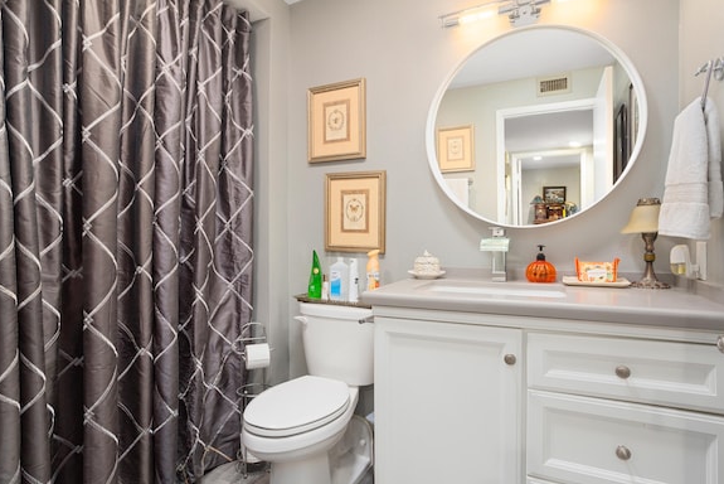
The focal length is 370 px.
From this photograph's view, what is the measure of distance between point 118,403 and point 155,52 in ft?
4.51

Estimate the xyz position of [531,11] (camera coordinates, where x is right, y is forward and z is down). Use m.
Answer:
(0.73, 1.60, -0.99)

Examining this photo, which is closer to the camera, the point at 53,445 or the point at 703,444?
the point at 703,444

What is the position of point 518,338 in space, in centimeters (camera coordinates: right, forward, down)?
(46, 109, 29)

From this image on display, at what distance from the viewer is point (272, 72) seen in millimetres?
2059

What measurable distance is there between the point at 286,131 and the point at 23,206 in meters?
1.33

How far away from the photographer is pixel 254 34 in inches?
82.2

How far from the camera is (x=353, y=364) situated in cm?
167

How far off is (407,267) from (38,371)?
1.43m

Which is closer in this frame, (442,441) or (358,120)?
(442,441)

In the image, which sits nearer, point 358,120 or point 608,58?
point 608,58

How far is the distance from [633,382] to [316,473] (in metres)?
1.12

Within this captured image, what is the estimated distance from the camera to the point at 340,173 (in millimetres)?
2038

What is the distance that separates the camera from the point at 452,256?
5.83 ft

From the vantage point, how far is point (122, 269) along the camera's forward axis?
142cm

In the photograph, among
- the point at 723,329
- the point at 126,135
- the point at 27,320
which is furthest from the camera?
the point at 126,135

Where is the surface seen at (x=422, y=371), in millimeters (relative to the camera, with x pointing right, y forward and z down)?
(203, 1230, 431)

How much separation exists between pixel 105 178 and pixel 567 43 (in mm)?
1885

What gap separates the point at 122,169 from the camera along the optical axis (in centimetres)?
142

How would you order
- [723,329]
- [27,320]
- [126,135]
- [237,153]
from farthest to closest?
[237,153] → [126,135] → [27,320] → [723,329]

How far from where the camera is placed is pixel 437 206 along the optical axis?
5.94 feet

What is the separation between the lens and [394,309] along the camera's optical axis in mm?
1265

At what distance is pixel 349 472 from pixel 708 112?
6.24 feet
